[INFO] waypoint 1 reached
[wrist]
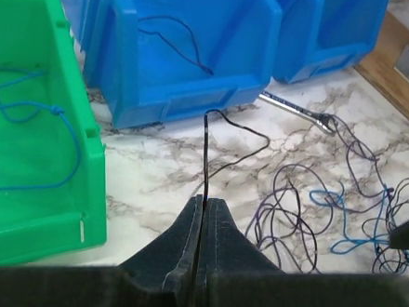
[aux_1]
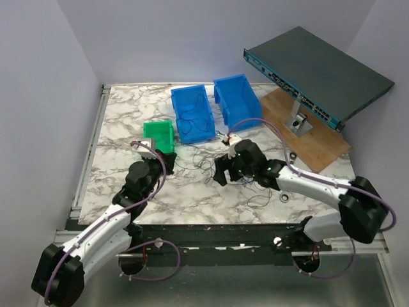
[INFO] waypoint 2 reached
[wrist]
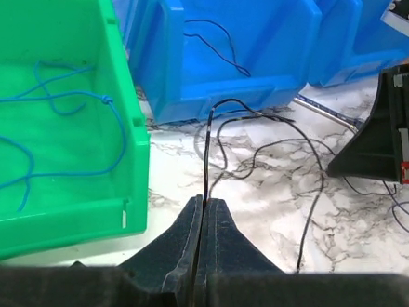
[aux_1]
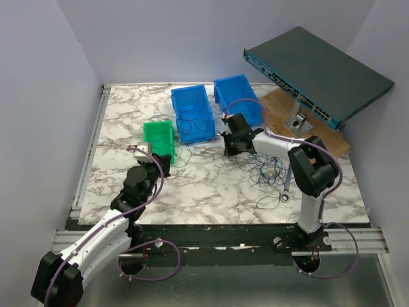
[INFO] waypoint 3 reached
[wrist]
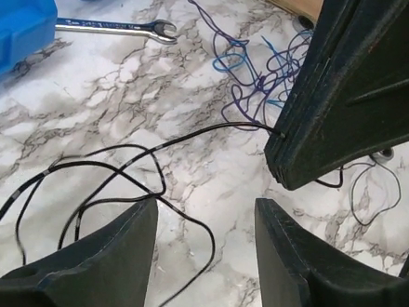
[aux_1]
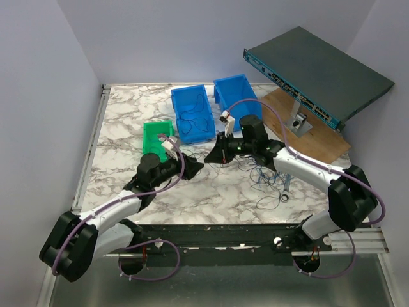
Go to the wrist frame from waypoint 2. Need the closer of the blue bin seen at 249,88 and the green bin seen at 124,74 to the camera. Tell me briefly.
That would be the green bin.
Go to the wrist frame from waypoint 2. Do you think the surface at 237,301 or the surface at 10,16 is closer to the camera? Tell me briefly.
the surface at 237,301
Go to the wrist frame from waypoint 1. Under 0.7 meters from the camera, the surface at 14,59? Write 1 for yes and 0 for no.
1
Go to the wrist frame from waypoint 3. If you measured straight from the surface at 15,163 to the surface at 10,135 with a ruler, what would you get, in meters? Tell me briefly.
Around 0.023 meters.
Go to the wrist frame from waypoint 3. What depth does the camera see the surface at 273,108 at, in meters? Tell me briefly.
Estimated at 0.403 meters.
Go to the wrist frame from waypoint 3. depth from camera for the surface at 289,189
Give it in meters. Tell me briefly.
The camera is 0.136 meters from the surface at 289,189.
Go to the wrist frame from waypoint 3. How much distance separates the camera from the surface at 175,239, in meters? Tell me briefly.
Roughly 0.285 meters from the viewpoint.
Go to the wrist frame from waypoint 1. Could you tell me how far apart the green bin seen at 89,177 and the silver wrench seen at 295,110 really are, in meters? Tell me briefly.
Roughly 0.283 meters in a straight line.
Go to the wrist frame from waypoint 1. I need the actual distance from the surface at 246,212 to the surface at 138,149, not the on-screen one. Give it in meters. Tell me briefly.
Straight line: 0.113 meters.
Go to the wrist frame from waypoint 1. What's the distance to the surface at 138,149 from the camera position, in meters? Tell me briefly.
I'd say 0.326 meters.
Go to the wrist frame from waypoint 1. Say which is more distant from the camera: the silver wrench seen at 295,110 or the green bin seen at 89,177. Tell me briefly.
The silver wrench, I'd say.
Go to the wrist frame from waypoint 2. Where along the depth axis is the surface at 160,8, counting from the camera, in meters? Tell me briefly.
Approximately 0.266 meters.
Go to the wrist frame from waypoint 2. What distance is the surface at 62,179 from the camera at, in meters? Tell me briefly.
Close to 0.277 meters.
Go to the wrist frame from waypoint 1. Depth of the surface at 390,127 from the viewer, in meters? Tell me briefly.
It's about 0.504 meters away.
